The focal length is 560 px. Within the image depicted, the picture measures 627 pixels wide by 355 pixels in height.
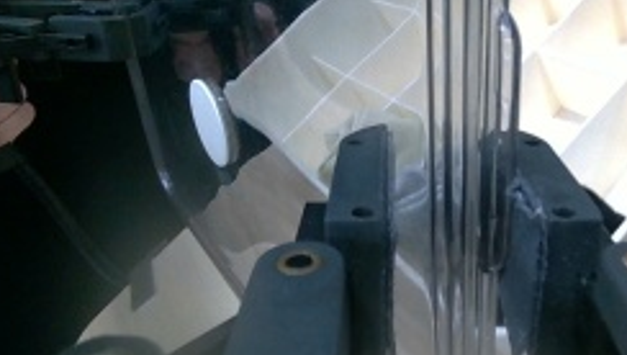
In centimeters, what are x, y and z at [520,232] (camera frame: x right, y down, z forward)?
(3.1, 0.8, 8.0)

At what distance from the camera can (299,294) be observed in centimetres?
6.7

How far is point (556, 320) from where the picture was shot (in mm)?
75

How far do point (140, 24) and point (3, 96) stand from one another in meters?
0.091

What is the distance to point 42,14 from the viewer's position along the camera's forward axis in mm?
329

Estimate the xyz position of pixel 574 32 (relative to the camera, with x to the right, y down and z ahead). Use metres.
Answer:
(0.140, -0.078, 0.280)

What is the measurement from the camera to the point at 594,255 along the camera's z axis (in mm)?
71

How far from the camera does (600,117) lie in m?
0.227

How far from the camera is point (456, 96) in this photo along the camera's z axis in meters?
0.076

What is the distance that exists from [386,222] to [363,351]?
1.9 centimetres

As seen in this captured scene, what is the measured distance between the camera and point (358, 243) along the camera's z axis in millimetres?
76

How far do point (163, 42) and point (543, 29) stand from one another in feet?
0.755

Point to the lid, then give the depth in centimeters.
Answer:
(468, 63), 7.4 centimeters

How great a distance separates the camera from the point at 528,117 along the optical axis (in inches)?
11.49
